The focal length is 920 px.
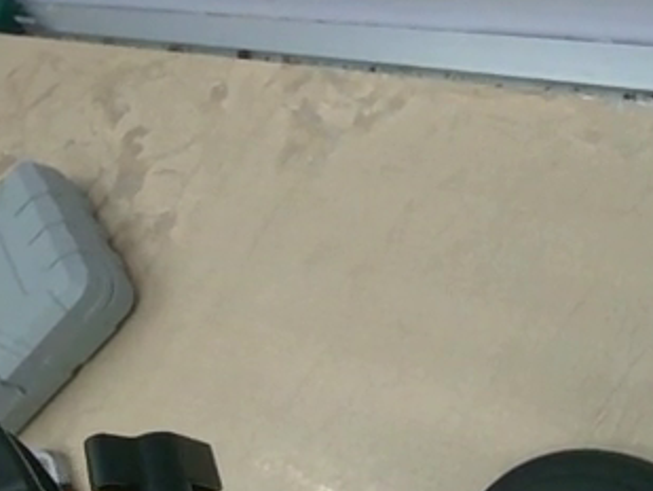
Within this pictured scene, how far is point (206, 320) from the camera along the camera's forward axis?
460 millimetres

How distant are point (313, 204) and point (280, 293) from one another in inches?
1.78

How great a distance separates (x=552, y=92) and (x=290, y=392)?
176 mm

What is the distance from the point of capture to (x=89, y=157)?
53.0cm

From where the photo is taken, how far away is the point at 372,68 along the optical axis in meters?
0.44

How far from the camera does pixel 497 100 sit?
0.40 m

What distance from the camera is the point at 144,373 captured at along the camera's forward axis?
0.47 meters

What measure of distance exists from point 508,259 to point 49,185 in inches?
9.84

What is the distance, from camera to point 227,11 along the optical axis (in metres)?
0.50

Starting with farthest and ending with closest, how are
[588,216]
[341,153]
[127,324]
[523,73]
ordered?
1. [127,324]
2. [341,153]
3. [523,73]
4. [588,216]

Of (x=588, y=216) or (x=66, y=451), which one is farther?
(x=66, y=451)

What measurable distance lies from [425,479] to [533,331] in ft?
0.25

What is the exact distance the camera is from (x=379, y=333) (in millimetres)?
407

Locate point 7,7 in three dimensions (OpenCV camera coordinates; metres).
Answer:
(-0.216, -0.161, 0.606)

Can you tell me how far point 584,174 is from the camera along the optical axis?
373 mm

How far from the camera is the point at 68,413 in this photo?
496mm

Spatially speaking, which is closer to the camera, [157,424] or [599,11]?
[599,11]

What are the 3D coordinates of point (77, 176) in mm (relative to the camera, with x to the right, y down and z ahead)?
(-147, -40, 531)

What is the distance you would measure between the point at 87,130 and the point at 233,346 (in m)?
0.17

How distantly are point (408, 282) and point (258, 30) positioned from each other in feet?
0.54

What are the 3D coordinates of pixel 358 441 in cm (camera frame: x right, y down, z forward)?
(1.3, 8.5, 40.2)

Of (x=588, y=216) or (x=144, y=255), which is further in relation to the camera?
(x=144, y=255)

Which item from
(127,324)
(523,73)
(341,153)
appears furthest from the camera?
(127,324)
